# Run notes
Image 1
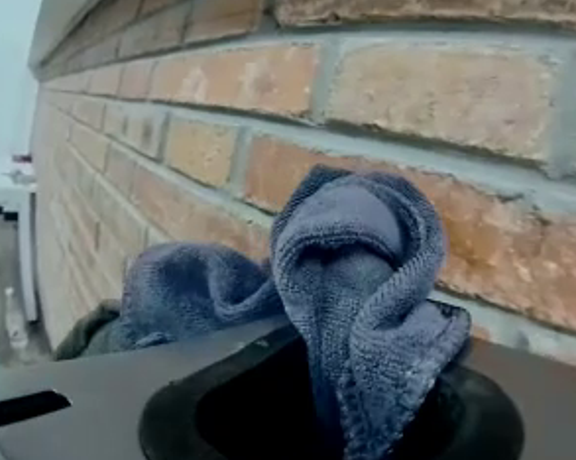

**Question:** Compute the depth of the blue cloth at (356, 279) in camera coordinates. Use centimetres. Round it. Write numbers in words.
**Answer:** nine centimetres

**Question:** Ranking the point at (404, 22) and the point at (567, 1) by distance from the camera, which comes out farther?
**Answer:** the point at (404, 22)

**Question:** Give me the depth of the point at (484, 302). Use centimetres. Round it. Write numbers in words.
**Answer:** eleven centimetres

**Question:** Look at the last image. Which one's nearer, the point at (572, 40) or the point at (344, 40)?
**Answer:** the point at (572, 40)

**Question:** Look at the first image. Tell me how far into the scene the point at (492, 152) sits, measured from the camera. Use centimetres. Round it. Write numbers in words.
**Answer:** ten centimetres

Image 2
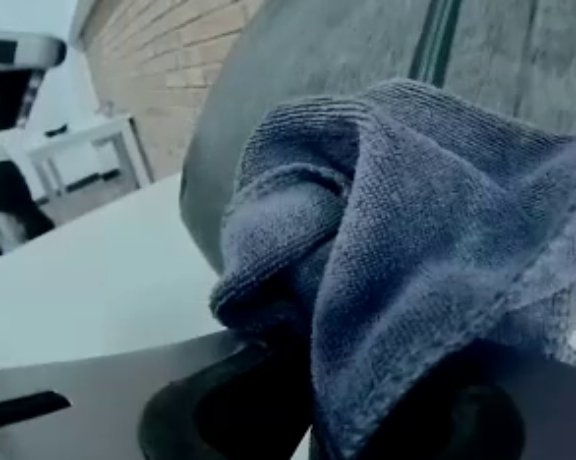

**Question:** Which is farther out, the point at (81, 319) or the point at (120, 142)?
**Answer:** the point at (120, 142)

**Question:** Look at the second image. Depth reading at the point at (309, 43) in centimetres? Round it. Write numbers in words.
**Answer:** fourteen centimetres

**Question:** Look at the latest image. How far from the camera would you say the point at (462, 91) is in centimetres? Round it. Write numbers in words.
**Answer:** eight centimetres

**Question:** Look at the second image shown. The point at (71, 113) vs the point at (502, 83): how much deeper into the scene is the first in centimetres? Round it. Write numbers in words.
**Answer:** two hundred fifty centimetres

